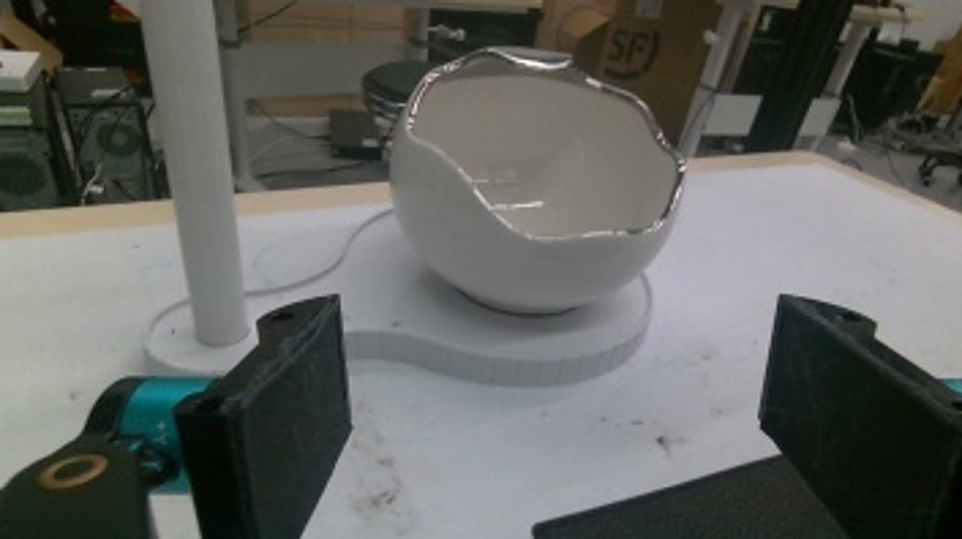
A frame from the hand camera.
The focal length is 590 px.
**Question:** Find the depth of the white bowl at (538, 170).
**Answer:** 32.8 centimetres

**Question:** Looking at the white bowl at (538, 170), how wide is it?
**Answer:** 12.3 centimetres

